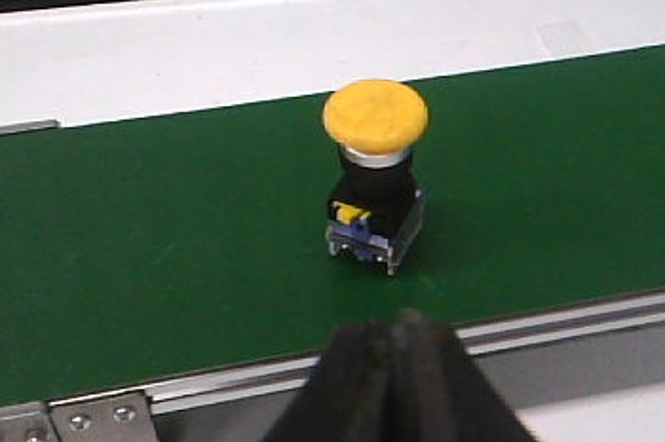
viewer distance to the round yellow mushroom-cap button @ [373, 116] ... 33.8 centimeters
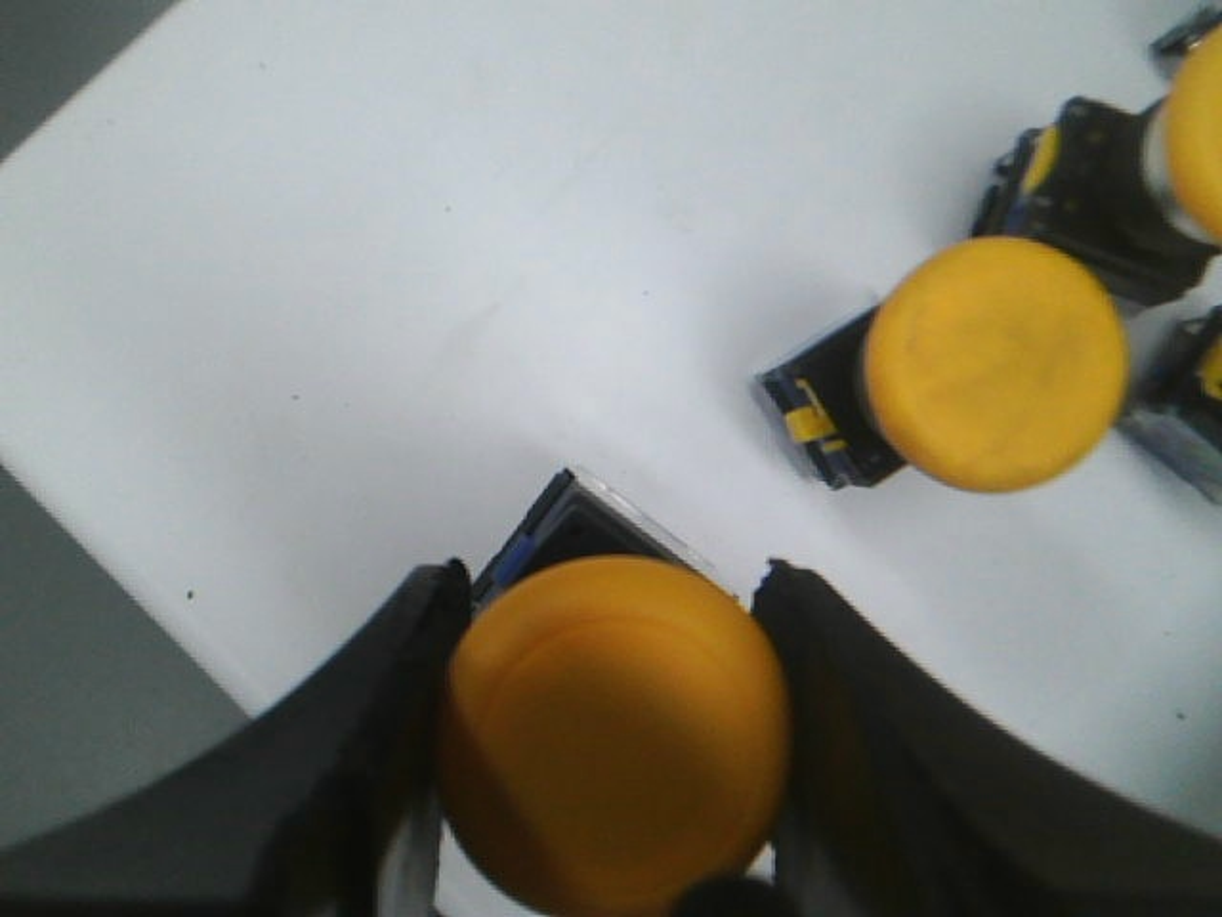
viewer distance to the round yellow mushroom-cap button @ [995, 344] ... 13.7 centimeters
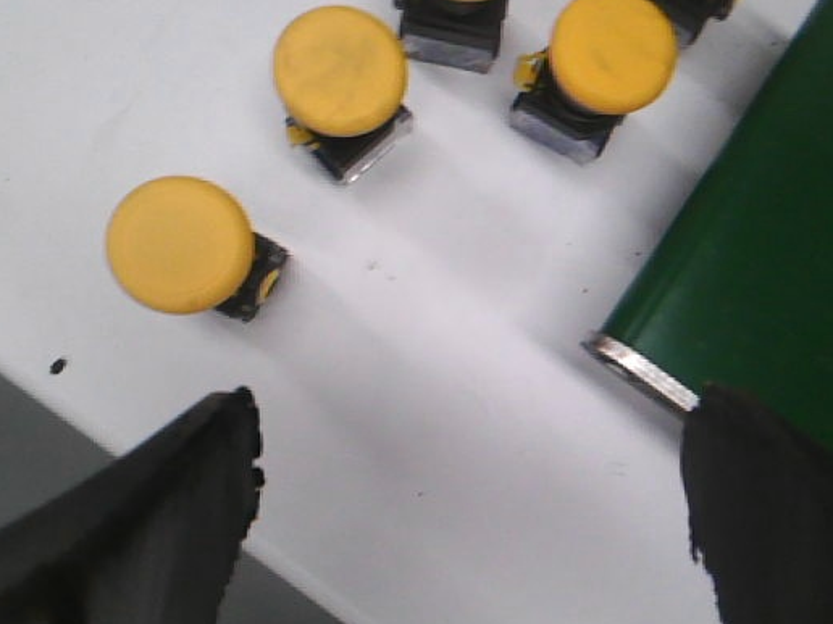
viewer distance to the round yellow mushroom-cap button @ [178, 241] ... 21.4 centimeters
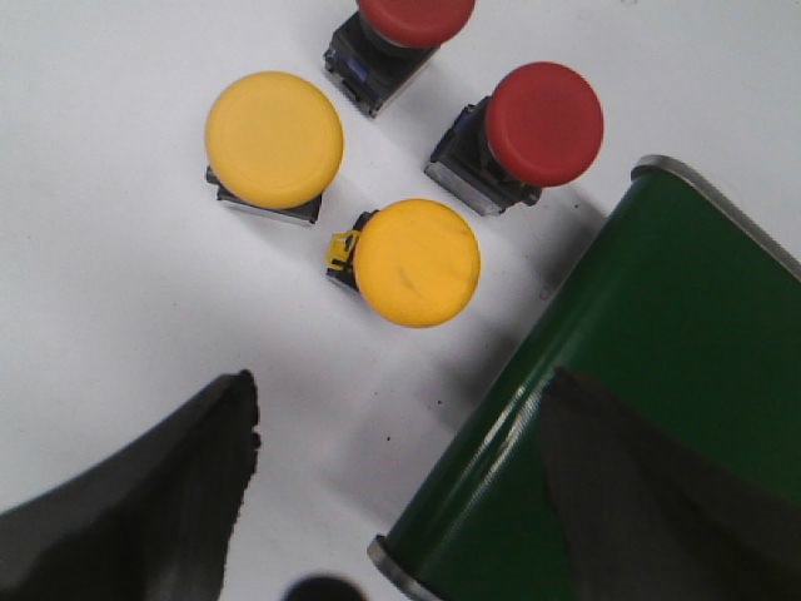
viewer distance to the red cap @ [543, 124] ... 18.8 centimeters
